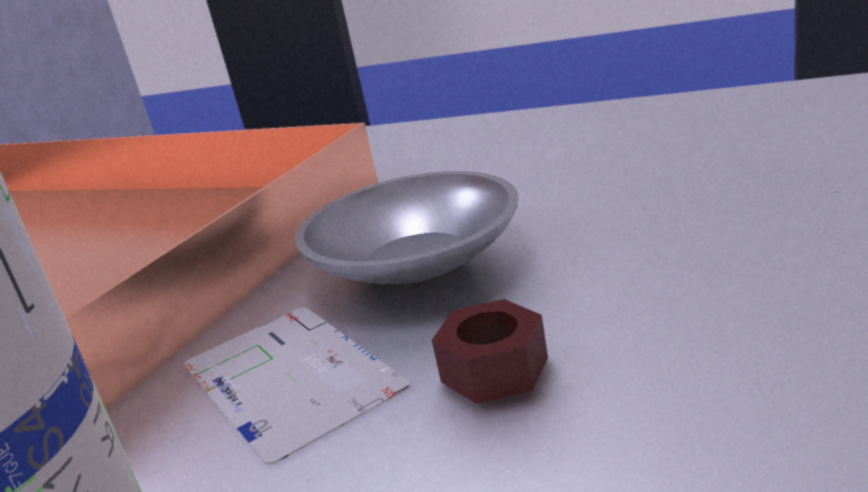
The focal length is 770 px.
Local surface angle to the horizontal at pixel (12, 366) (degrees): 90
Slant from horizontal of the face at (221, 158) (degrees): 90
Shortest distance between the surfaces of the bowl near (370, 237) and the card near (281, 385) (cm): 1.8
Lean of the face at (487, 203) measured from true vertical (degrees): 46
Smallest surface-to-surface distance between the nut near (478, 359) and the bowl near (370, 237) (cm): 3.3
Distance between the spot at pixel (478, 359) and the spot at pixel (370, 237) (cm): 13.8
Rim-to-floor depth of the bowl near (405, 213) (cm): 2.0
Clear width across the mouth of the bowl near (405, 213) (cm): 9.1
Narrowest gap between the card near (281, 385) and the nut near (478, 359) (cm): 1.1
